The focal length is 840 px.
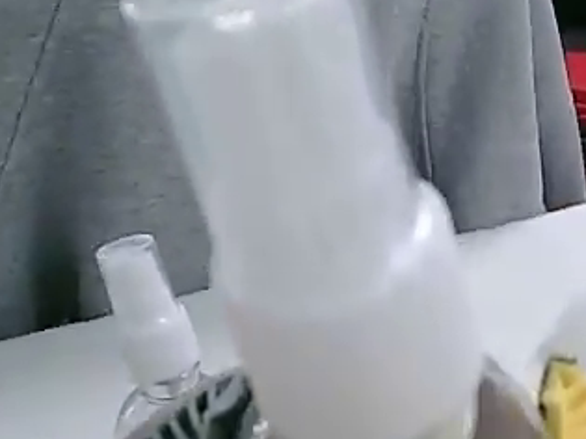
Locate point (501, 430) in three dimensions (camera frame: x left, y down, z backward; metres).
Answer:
(-0.027, 0.027, -0.107)

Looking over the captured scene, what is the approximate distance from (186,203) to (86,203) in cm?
5.3

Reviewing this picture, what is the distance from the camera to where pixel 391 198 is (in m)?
0.09

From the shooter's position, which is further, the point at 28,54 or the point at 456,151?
the point at 456,151

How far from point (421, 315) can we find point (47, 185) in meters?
0.38

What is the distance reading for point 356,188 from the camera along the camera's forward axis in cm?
9.0

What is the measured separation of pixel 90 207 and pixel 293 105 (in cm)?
39.4

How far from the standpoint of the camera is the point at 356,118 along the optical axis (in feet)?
0.29

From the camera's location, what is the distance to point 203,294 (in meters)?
0.50

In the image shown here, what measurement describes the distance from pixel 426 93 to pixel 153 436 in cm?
43.7

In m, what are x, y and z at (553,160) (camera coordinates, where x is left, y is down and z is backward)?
(-0.183, -0.041, -0.577)

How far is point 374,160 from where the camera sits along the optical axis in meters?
0.09

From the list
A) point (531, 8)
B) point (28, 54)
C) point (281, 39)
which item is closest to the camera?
point (281, 39)

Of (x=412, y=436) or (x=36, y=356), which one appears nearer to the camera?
(x=412, y=436)

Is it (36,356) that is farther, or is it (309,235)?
(36,356)

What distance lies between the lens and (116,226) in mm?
469

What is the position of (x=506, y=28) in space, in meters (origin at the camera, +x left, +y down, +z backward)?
(-0.131, -0.117, -0.505)

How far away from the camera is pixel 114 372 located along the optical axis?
45.0 cm

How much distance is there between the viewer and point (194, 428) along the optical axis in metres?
0.11

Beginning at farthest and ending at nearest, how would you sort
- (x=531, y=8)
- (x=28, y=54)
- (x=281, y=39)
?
(x=531, y=8) > (x=28, y=54) > (x=281, y=39)

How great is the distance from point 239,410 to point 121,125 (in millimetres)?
345

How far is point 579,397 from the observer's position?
0.357ft
